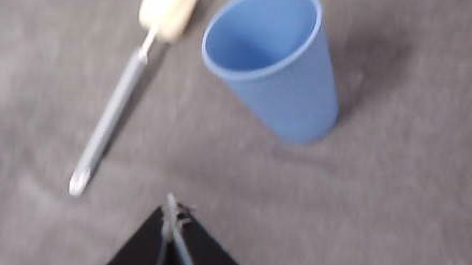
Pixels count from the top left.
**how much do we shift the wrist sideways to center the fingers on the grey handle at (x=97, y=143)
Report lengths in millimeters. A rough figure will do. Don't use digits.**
seventy-five millimetres to the left

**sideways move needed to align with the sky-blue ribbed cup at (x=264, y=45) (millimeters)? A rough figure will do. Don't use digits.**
seventy-four millimetres to the right

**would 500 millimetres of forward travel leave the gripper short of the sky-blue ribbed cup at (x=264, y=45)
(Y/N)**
N

